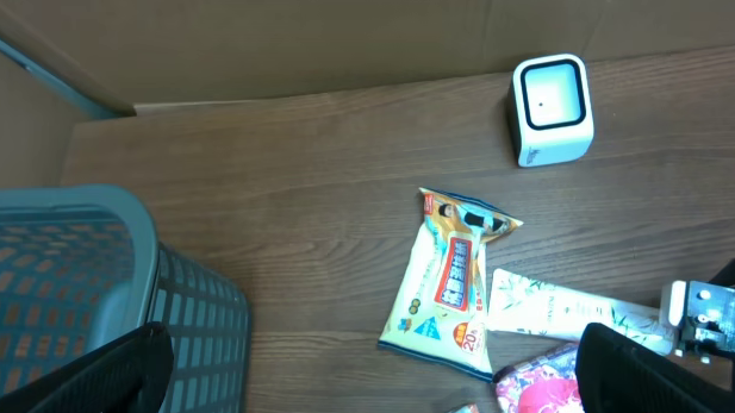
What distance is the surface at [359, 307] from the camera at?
521mm
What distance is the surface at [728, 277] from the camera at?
353mm
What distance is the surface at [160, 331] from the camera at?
92mm
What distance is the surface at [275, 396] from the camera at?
501mm
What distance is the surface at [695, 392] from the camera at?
61mm
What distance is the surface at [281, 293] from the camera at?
546mm
